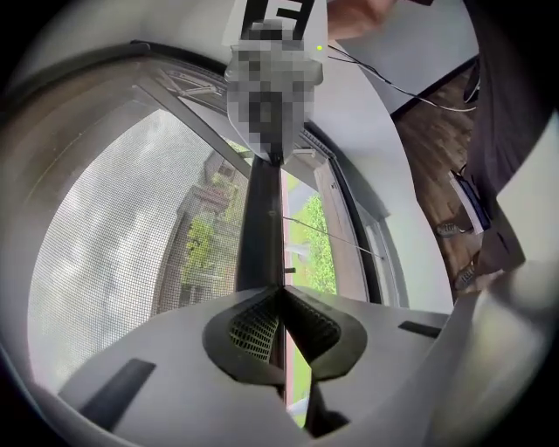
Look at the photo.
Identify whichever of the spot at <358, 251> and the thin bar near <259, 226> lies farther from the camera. the spot at <358, 251>
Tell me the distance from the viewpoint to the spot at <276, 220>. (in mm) 122 mm
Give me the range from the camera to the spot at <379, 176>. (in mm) 575 mm
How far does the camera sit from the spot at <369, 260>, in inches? 10.9 in
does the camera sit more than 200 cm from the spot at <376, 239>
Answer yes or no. no
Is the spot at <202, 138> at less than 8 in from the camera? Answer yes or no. no
